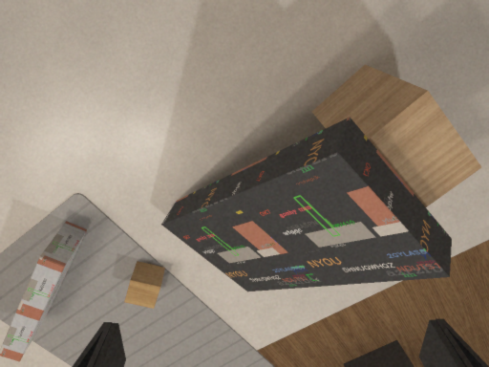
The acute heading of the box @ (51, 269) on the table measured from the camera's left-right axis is 59°.
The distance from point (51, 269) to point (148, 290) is 9.9 cm.
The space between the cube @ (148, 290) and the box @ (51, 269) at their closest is 6.3 cm.
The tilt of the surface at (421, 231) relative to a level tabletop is 55°.
